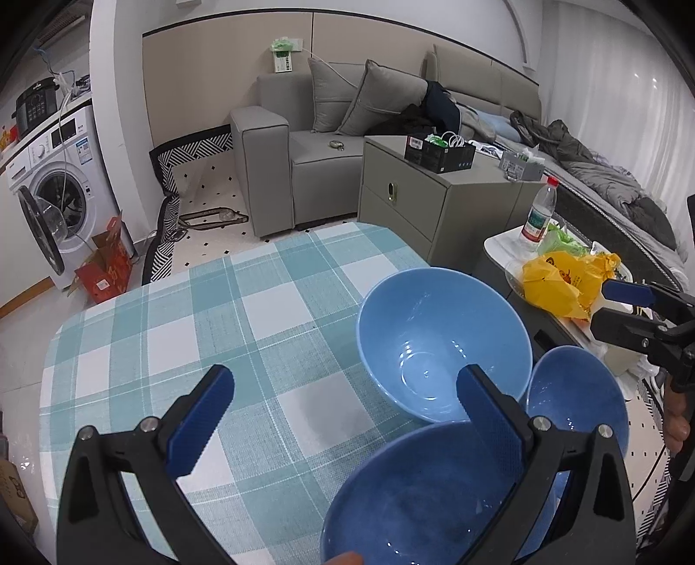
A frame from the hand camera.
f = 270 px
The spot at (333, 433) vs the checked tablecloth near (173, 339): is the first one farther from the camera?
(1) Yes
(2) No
(2) No

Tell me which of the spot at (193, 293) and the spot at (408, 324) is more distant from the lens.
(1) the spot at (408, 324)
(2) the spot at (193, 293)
(2) the spot at (193, 293)

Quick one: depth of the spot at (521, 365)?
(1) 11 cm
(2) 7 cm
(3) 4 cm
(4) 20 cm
(4) 20 cm

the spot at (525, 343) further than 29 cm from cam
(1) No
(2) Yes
(1) No

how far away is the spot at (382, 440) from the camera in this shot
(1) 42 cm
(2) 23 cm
(2) 23 cm

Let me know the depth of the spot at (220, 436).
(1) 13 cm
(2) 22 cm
(2) 22 cm

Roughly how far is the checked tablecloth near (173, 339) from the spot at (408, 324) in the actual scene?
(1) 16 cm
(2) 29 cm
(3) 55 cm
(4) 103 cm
(2) 29 cm

